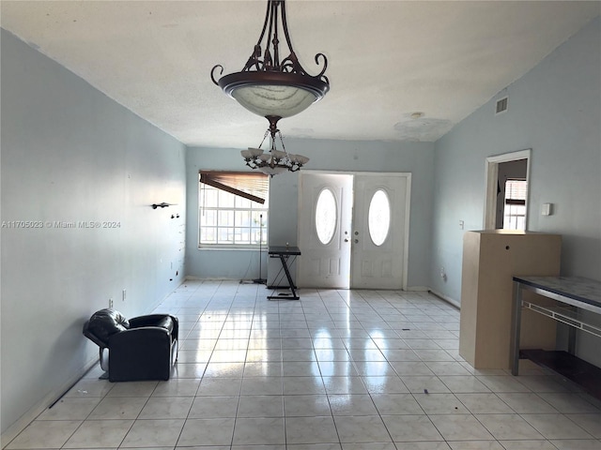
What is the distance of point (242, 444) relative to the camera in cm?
238

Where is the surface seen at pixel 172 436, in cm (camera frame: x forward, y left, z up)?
(244, 79, -131)

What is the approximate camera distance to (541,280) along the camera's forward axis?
3246 millimetres

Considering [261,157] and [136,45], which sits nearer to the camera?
[136,45]

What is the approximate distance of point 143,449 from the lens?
230 centimetres

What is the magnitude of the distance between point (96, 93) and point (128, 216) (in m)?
1.30

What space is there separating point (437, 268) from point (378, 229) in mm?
1138

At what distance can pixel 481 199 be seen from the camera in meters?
5.06

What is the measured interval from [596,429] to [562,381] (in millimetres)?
732

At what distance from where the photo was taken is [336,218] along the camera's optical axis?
269 inches

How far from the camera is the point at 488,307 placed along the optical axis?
138 inches

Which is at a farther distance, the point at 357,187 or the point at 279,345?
the point at 357,187

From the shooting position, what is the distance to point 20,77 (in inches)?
93.6

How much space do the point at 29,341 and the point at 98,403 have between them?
668mm

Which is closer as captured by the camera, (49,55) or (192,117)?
(49,55)

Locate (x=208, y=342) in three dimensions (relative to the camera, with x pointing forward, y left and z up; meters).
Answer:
(4.05, 0.95, -1.21)

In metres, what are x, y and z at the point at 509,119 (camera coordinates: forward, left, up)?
(4.51, -2.39, 1.21)

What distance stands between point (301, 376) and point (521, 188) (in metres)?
5.08

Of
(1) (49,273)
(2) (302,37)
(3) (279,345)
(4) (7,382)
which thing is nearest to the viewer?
(4) (7,382)

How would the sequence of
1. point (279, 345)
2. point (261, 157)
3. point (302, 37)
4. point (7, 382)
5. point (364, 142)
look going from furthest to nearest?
point (364, 142), point (261, 157), point (279, 345), point (302, 37), point (7, 382)

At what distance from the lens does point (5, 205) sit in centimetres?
226

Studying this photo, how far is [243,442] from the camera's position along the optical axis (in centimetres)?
239

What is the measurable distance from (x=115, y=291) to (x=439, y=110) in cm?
447
